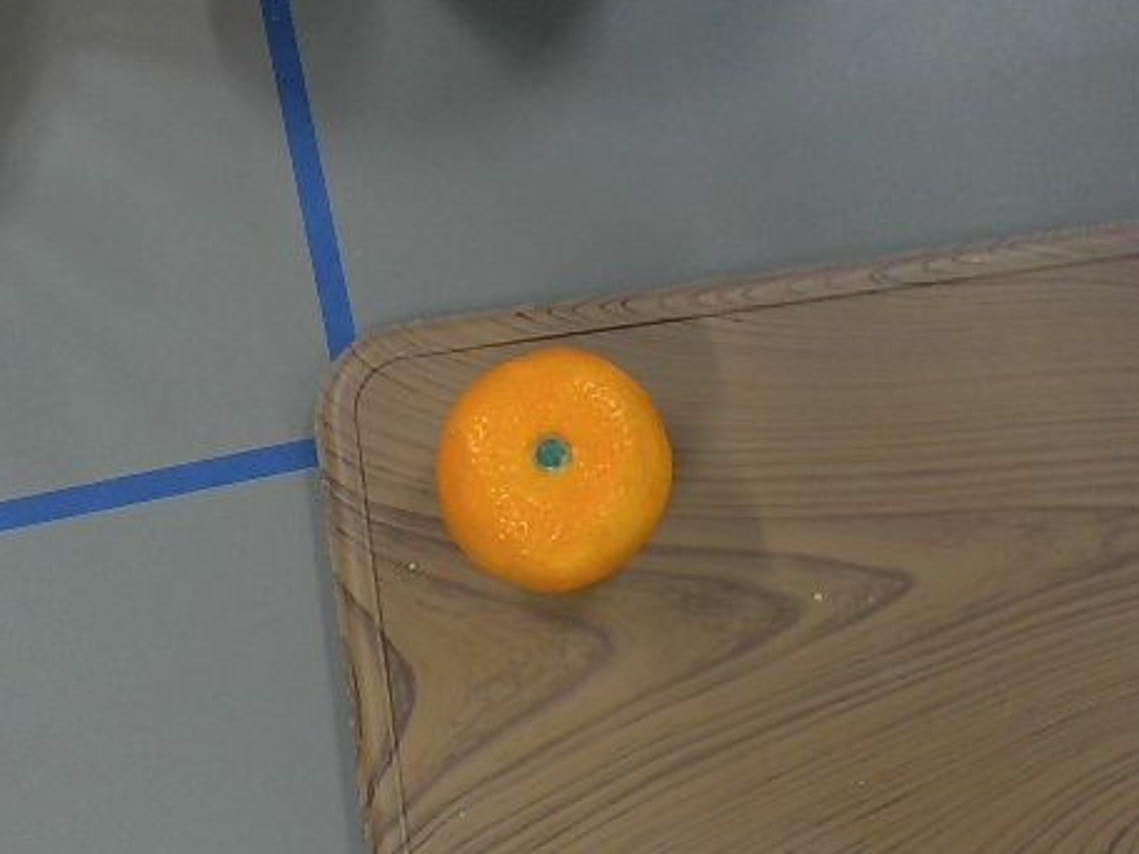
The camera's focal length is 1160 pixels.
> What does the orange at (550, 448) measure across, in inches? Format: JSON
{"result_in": 2.7}
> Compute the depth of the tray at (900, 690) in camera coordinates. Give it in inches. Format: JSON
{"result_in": 14.6}
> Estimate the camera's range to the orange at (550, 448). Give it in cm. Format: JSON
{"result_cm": 33.2}
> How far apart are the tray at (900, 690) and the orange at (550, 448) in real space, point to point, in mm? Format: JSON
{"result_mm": 142}
